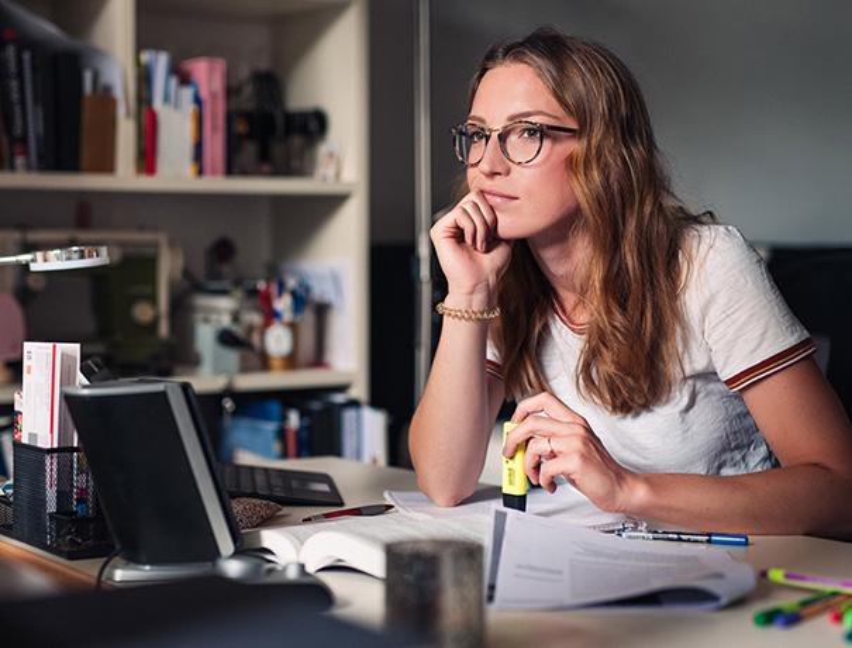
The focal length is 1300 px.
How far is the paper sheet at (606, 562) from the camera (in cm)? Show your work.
Edges: (488, 544), (751, 592)
Physical size across the line of sight ≈ 24.2 cm
Size in the image = √((751 − 488)² + (592 − 544)²) = 267 px
Depth = focal length × physical size / size in the image = 1300 × 24.2 / 267 = 117.8 cm
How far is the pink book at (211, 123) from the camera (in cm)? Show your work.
Edges: (203, 56), (203, 175)
Physical size across the line of sight ≈ 29.4 cm
Size in the image = 175 − 56 = 119 px
Depth = focal length × physical size / size in the image = 1300 × 29.4 / 119 = 321.2 cm
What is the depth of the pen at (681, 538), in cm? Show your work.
Edges: (613, 533), (750, 542)
Physical size across the line of sight ≈ 14.5 cm
Size in the image = √((750 − 613)² + (542 − 533)²) = 137 px
Depth = focal length × physical size / size in the image = 1300 × 14.5 / 137 = 137.6 cm
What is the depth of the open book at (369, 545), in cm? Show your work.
Edges: (274, 558), (480, 531)
Physical size across the line of sight ≈ 21.5 cm
Size in the image = √((480 − 274)² + (558 − 531)²) = 208 px
Depth = focal length × physical size / size in the image = 1300 × 21.5 / 208 = 134.4 cm
